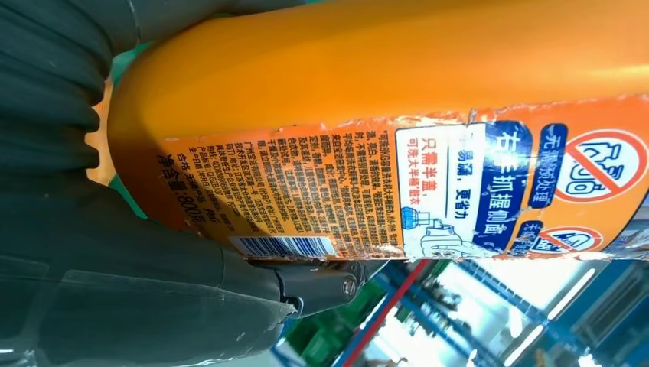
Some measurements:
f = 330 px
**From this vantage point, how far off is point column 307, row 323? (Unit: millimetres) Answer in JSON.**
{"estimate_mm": 2808}

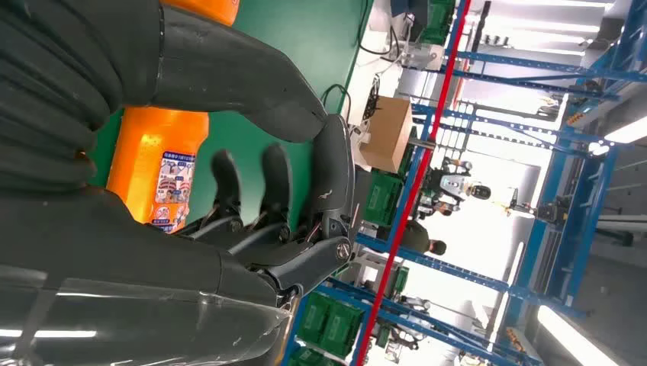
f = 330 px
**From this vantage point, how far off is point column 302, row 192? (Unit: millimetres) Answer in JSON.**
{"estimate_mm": 813}

